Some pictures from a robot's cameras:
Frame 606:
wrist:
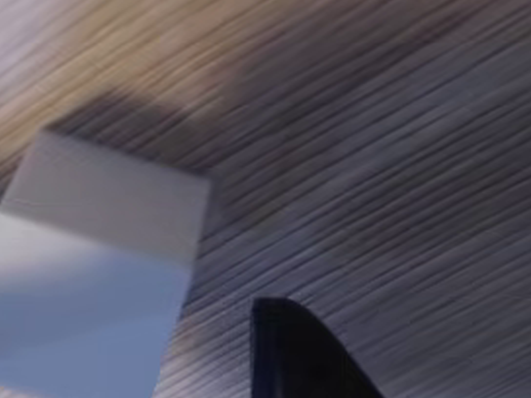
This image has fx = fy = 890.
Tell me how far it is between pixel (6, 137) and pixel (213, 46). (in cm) 3.2 centimeters
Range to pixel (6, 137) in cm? 12.2 centimeters
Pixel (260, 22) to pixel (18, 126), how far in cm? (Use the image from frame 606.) 3.7 centimeters
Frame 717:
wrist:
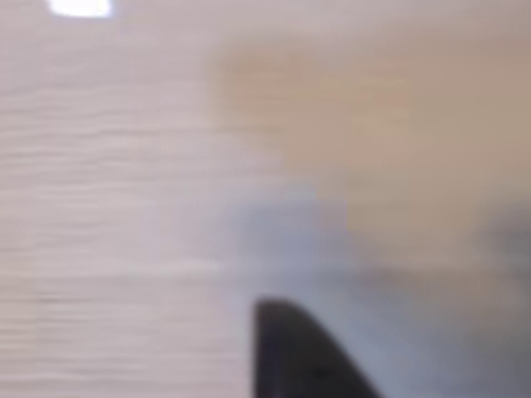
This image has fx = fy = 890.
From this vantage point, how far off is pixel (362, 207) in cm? 20.3 centimeters
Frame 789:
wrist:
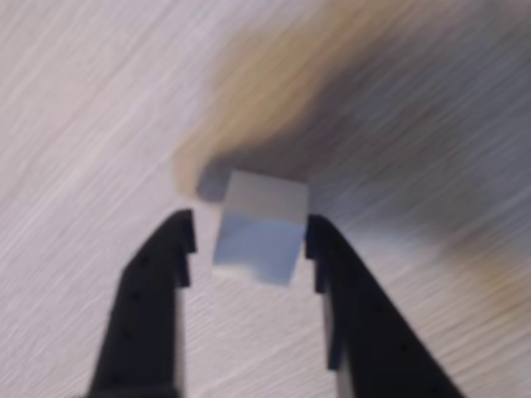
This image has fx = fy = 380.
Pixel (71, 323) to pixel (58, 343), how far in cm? 2.3 centimeters
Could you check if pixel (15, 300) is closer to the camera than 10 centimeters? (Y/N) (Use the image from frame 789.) N
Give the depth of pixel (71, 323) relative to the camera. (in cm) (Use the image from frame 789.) 14.7 centimeters
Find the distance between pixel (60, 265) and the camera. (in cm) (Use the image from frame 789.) 13.7 centimeters
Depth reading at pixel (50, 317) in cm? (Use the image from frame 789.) 14.9 centimeters
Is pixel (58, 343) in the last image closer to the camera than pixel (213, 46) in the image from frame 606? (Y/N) N
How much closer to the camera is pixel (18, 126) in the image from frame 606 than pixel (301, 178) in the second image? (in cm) 8.1 centimeters
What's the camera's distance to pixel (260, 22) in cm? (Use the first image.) 11.6 centimeters
